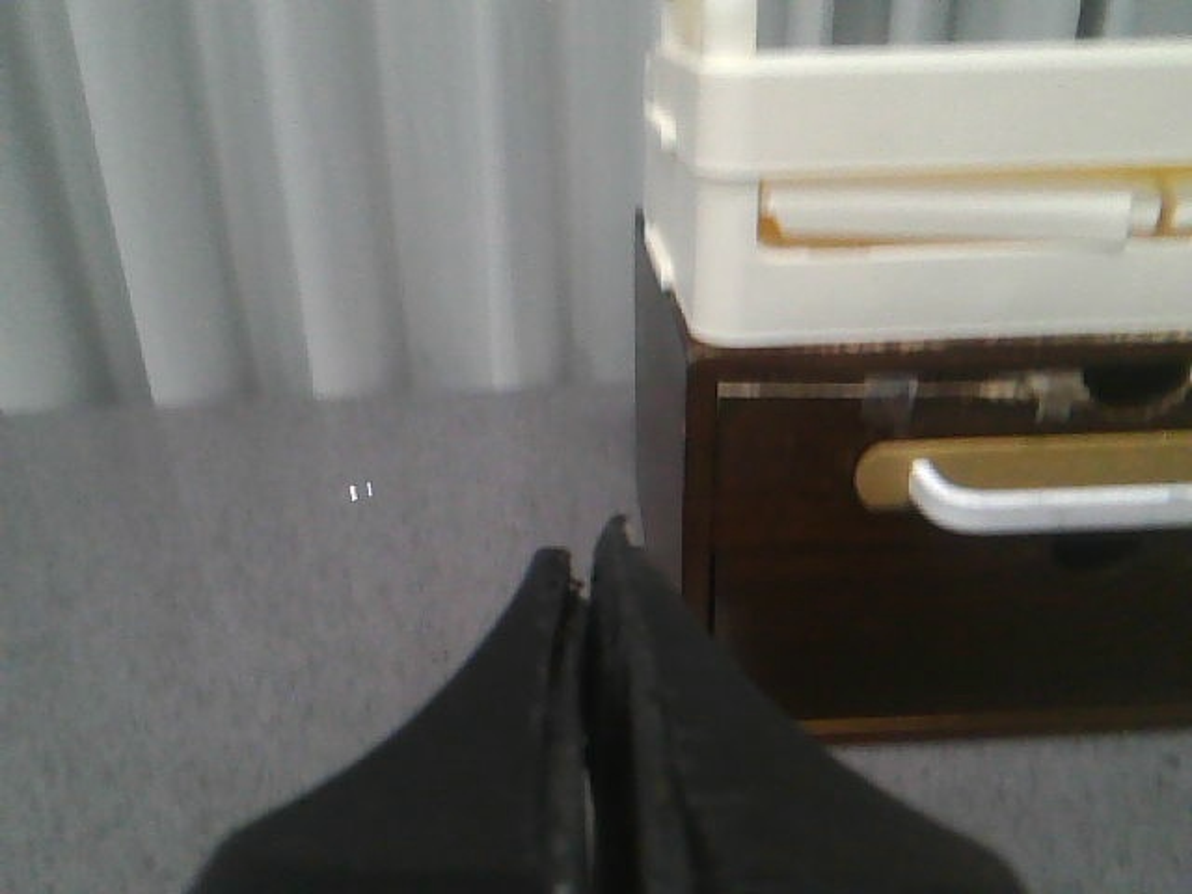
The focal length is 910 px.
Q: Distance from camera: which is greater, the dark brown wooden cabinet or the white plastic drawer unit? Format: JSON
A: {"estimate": "dark brown wooden cabinet"}
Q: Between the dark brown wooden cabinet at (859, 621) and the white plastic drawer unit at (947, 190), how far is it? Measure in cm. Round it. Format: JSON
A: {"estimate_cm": 18}
